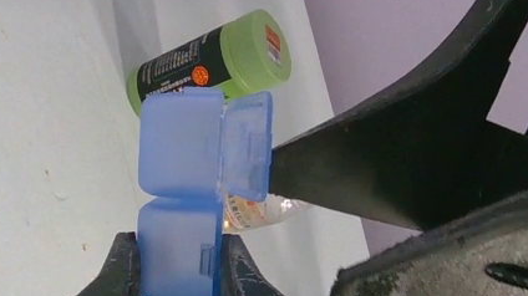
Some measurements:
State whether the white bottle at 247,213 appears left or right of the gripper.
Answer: I'd say right.
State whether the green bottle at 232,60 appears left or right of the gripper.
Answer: I'd say right.
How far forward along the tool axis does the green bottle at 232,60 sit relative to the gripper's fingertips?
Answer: 19.3 cm ahead.
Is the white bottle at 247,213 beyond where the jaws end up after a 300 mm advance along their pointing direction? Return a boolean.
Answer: False
